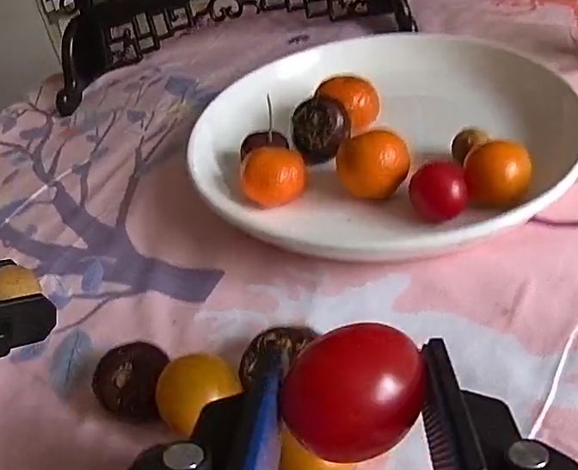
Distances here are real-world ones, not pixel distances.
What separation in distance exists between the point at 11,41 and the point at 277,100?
1.255 meters

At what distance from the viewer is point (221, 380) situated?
0.680 ft

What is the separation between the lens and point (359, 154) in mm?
281

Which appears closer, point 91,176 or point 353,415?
point 353,415

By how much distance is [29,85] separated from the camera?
1364 mm

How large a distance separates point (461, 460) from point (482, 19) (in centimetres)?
54.2

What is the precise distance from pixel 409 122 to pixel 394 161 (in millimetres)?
95

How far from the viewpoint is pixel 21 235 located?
1.214ft

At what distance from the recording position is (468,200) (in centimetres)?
26.3

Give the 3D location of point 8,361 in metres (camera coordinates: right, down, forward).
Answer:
(-0.165, 0.073, 0.272)

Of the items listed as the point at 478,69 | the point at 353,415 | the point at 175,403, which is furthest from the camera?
the point at 478,69

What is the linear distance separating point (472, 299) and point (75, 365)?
0.678 ft

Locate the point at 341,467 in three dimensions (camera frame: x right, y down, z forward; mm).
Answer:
(16, 81, 172)

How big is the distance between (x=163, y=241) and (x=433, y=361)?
240 mm

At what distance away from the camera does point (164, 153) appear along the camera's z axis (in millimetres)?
399

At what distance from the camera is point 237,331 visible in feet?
0.841

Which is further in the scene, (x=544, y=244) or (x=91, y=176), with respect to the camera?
(x=91, y=176)

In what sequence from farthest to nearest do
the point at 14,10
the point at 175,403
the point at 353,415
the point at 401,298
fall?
1. the point at 14,10
2. the point at 401,298
3. the point at 175,403
4. the point at 353,415

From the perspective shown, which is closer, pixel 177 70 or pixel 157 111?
pixel 157 111

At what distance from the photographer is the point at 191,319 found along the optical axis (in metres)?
0.269

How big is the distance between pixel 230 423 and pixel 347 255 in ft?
0.553

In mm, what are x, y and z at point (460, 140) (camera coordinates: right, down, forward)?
(100, -55, 295)

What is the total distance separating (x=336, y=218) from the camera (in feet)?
0.973
